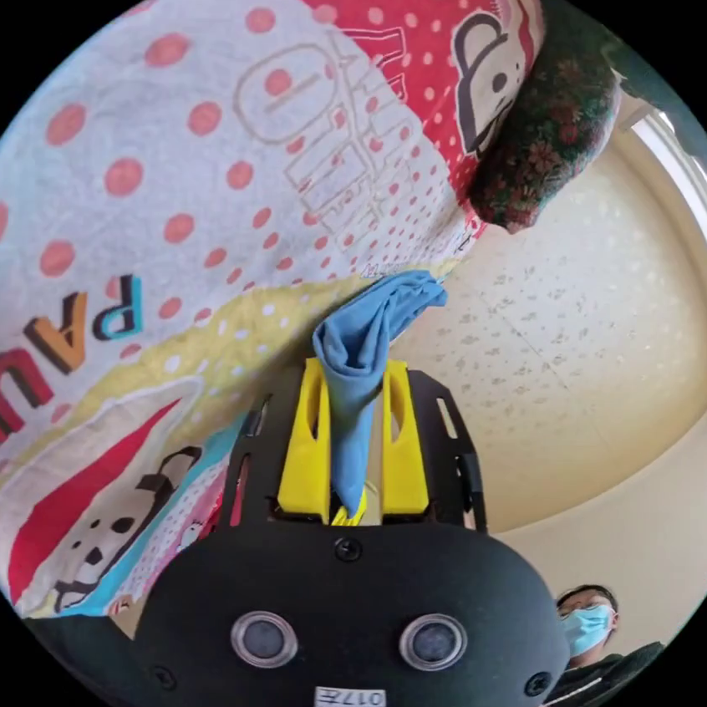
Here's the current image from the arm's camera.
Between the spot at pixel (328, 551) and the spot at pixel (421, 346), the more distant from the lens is the spot at pixel (421, 346).
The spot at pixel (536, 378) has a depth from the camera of 45.4 in.
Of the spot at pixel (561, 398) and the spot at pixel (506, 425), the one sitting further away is the spot at pixel (506, 425).
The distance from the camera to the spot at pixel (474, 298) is 45.3 in.
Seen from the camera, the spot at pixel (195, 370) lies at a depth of 3.4 in.
